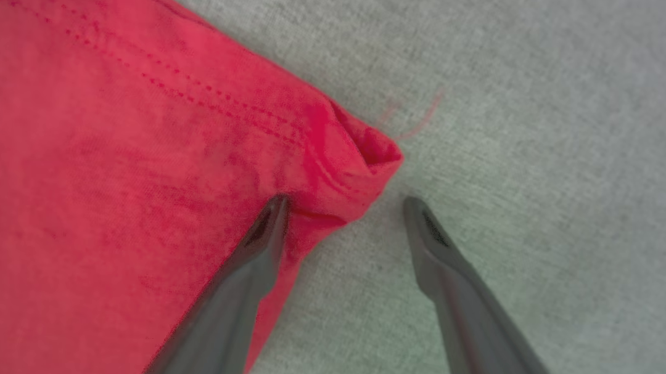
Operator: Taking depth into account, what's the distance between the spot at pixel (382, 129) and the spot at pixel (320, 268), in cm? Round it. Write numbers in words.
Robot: four centimetres
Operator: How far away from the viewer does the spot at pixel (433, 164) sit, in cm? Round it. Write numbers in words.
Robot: eight centimetres
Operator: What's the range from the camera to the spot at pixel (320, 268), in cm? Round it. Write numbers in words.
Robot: eight centimetres
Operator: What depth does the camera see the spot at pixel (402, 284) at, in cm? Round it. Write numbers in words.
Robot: nine centimetres
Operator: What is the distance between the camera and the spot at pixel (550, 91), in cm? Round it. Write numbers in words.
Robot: eight centimetres
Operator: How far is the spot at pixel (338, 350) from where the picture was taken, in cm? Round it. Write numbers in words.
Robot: nine centimetres
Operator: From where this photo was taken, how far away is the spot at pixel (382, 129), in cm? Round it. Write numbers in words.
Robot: eight centimetres
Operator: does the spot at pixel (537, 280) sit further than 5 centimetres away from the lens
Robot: yes
